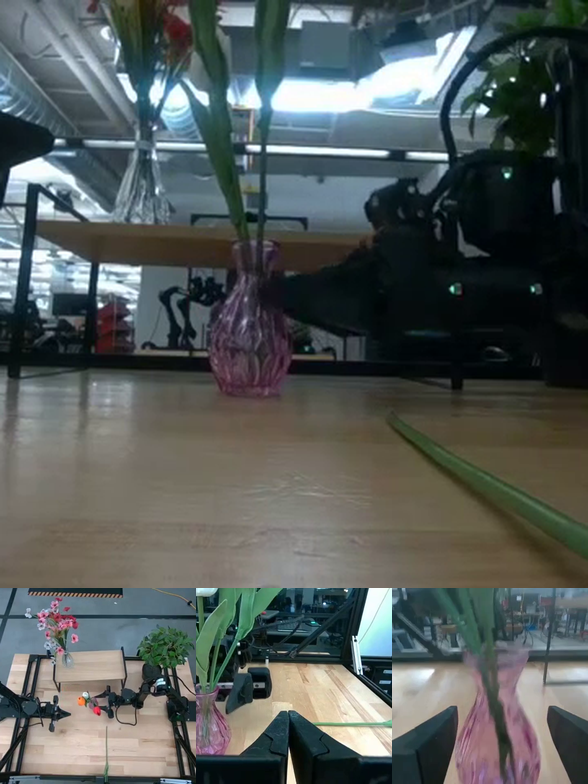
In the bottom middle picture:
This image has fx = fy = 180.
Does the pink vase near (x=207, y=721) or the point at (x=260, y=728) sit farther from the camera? The point at (x=260, y=728).
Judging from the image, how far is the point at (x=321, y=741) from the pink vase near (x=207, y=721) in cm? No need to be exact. About 18 centimeters.
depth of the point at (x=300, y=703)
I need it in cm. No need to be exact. About 43 centimeters.
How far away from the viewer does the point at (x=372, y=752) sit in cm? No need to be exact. About 31 centimeters.
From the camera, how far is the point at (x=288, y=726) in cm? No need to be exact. About 8 centimeters.
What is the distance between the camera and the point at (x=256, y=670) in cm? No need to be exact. About 30 centimeters.
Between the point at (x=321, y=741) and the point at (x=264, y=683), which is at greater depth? The point at (x=264, y=683).
